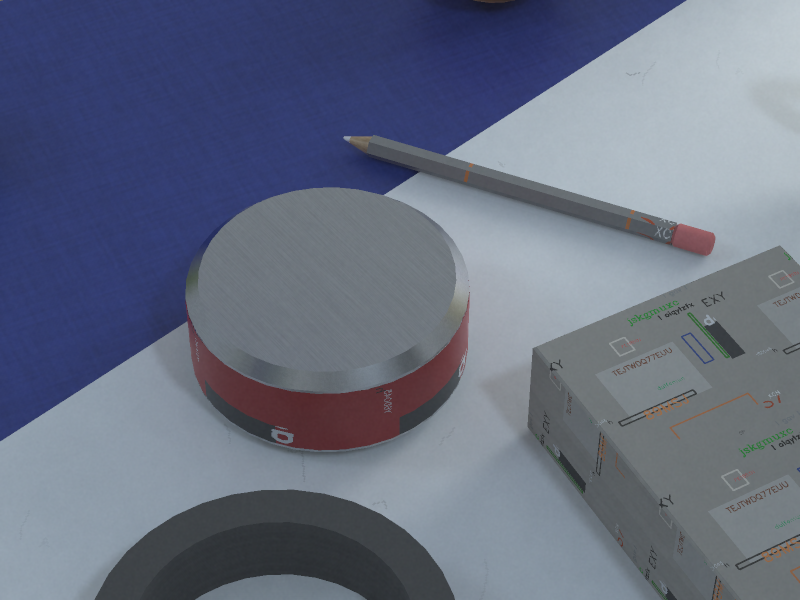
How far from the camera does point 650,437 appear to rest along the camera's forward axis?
0.582 meters

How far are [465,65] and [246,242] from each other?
148 mm

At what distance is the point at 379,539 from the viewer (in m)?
0.573

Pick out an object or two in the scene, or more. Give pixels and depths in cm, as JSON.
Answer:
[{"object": "pencil", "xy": [536, 194], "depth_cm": 69.4}]

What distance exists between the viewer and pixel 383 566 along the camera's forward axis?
570mm

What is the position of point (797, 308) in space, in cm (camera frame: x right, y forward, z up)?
(11.6, 61.6, -0.2)

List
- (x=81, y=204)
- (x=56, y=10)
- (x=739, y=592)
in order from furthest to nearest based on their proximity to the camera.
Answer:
(x=56, y=10), (x=81, y=204), (x=739, y=592)

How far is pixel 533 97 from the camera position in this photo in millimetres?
738

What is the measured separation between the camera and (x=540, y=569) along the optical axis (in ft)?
1.955

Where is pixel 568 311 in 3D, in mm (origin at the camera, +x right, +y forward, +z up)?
(53, 666, -4)

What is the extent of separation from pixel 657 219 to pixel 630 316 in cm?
7.8

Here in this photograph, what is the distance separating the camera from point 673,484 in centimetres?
57.1

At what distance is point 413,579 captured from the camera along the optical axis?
564mm

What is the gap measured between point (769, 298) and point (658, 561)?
0.090 meters

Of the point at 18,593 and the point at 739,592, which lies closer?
the point at 739,592

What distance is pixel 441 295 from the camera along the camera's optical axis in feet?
2.040

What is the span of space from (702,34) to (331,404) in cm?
23.9

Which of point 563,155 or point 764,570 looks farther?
point 563,155
